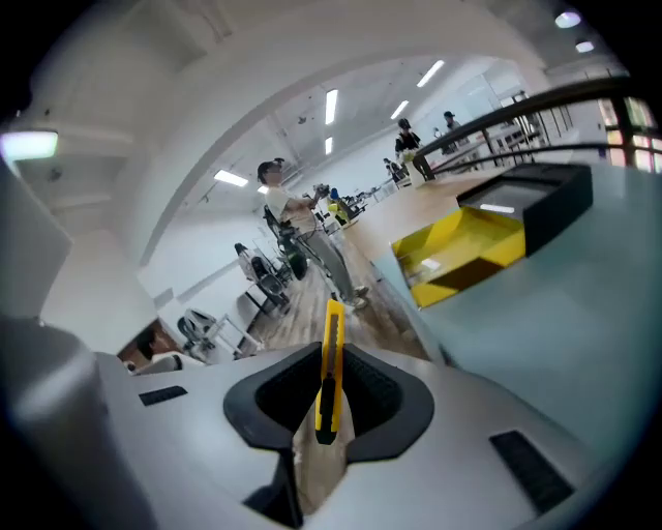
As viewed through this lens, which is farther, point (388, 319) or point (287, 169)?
point (287, 169)

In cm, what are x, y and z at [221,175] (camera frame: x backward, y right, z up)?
(-240.9, -212.1, 177.3)

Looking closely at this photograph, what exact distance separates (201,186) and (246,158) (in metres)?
1.319

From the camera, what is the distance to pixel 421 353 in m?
0.805

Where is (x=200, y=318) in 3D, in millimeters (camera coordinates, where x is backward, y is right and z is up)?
(-1598, -1677, -661)

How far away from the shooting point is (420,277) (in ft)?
0.902

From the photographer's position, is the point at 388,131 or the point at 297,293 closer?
the point at 297,293

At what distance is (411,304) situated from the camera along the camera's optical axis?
0.245 meters

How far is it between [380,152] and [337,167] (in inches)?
66.85

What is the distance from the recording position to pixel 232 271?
3411 mm

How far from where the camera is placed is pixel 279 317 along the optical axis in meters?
2.708

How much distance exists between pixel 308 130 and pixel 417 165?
13.984ft

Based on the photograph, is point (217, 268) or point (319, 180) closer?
point (217, 268)

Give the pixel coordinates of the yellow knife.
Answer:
(332,317)

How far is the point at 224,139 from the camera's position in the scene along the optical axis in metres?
1.038

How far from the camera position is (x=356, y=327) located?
136.9cm

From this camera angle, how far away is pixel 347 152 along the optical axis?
508.4 cm

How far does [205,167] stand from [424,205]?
193.6 cm
